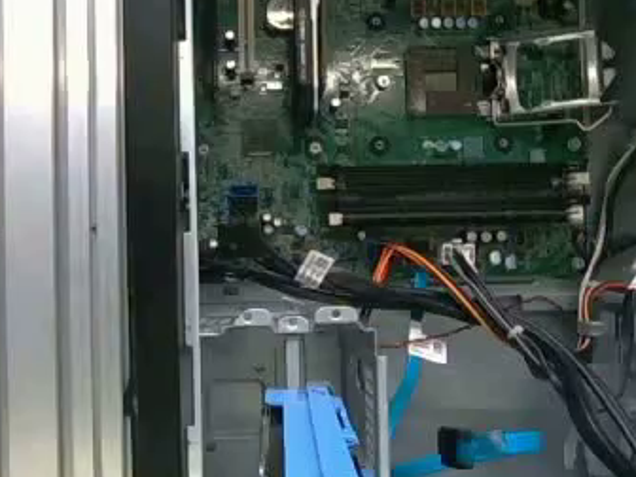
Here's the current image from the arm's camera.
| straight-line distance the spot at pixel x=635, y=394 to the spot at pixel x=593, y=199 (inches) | 4.8 |
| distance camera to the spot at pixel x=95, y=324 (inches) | 17.9 |
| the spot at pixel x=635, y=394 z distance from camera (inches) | 18.2 |
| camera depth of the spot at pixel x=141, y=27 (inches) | 11.4 |
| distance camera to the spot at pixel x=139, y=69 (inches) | 11.4 |
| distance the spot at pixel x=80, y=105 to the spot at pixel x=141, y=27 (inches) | 7.4 |
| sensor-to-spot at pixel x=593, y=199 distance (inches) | 18.4 |
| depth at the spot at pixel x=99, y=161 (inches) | 18.1 |
